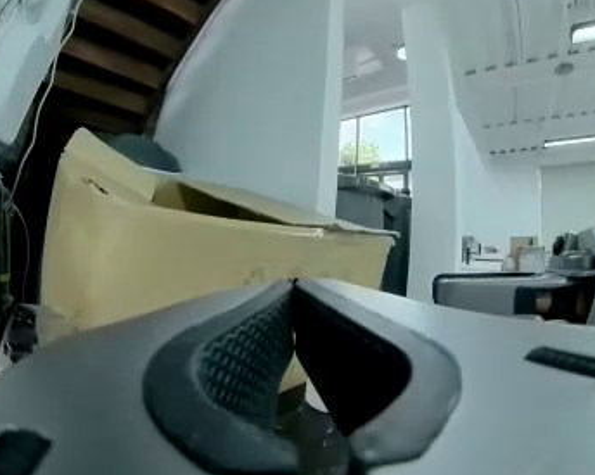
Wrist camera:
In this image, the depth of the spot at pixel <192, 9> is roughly 109 centimetres.
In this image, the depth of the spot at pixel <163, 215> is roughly 23 centimetres.
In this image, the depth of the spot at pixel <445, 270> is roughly 129 centimetres.
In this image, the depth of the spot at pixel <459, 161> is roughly 127 centimetres.
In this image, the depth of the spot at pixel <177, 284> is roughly 25 centimetres.
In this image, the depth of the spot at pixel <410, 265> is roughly 141 centimetres.
